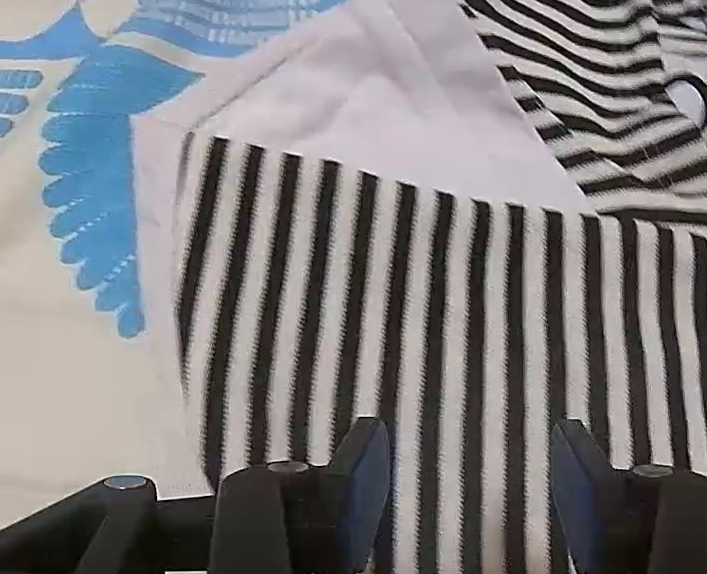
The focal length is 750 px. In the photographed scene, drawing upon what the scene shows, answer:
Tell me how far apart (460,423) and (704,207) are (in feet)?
0.519

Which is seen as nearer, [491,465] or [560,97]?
[491,465]

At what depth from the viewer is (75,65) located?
1.139 feet

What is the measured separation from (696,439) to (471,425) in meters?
0.093

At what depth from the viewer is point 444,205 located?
0.310 meters

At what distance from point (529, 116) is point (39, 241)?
0.749ft

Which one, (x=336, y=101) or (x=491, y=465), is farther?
(x=336, y=101)

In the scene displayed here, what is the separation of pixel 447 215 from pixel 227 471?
0.137 m

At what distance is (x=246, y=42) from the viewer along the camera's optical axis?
1.166ft

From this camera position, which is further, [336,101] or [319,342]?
[336,101]

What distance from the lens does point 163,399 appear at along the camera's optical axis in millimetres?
279

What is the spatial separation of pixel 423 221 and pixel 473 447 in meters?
0.095

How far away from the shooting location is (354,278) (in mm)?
300

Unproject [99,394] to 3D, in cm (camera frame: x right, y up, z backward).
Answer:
(-10.1, -4.2, -27.9)

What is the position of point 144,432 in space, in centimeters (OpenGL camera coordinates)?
(-8.1, -5.5, -27.3)

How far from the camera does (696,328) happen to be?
294mm

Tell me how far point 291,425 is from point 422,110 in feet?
0.501

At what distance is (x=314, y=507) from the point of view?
100 mm

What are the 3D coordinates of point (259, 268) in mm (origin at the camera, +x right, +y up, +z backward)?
(-38, 7, -298)

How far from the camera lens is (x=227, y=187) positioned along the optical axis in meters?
0.309

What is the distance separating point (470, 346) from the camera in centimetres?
29.1
